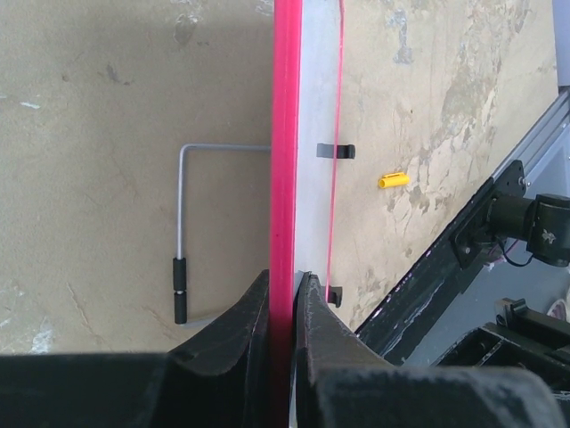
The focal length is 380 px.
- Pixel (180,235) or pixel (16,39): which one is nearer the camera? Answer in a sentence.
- Of pixel (180,235) and pixel (16,39), nearest the camera position is pixel (16,39).
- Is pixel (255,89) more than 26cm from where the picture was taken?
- yes
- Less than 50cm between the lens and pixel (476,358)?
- yes
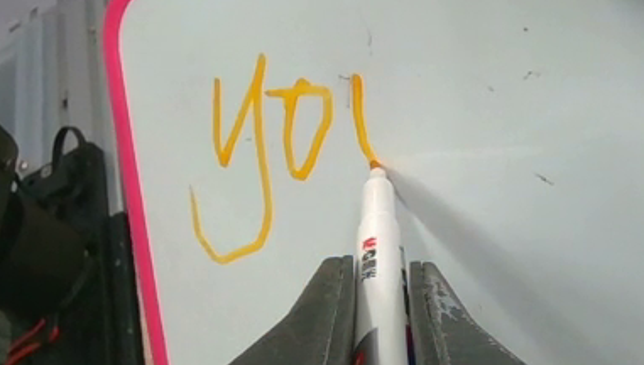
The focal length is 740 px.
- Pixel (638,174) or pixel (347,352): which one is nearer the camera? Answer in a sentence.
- Of pixel (638,174) and pixel (347,352), nearest the camera position is pixel (347,352).
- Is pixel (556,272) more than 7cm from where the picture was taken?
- yes
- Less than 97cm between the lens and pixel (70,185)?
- yes
